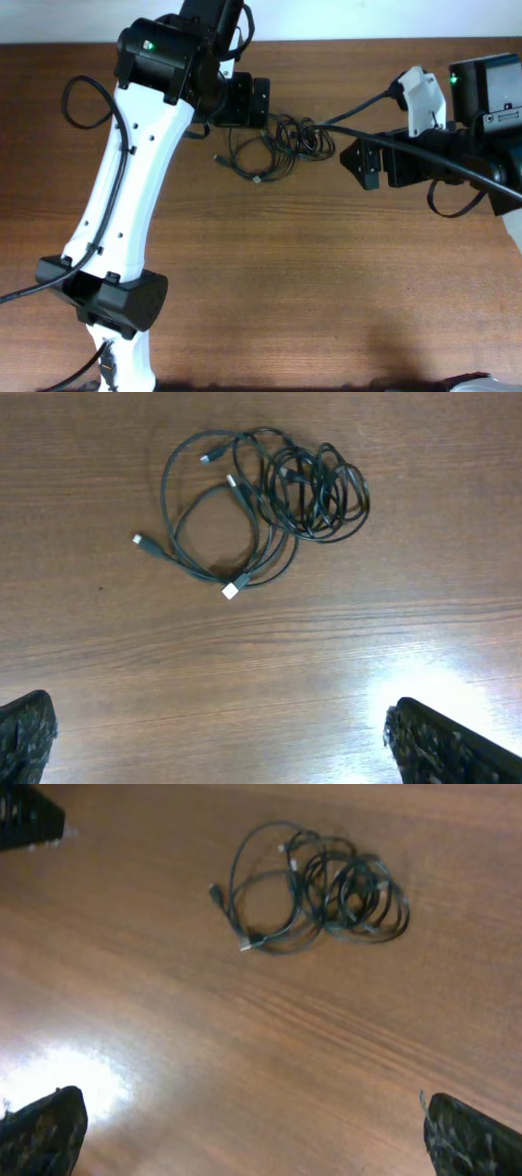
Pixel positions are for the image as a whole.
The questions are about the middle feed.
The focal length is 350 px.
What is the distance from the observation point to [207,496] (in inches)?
14.09

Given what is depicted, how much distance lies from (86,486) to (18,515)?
0.233 ft

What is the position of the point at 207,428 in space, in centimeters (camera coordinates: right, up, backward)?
(-5.4, 16.1, -35.3)

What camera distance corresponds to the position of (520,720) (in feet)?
1.488

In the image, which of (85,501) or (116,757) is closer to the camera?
(85,501)

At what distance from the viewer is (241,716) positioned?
384mm

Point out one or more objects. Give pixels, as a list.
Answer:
- cables [317,490]

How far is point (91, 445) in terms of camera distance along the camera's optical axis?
332 mm

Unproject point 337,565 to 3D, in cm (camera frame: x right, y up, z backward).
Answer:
(8.2, 2.4, -39.1)

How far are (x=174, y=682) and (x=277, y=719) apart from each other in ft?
0.398

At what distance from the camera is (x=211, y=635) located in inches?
14.57

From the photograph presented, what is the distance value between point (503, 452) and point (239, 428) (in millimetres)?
301

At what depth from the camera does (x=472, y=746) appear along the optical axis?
2.84 inches

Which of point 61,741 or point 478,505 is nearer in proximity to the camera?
point 61,741

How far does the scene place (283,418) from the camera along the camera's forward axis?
1.204ft

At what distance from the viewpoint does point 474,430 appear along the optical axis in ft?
1.346

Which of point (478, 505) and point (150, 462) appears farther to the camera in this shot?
point (478, 505)

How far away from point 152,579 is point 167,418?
0.530ft
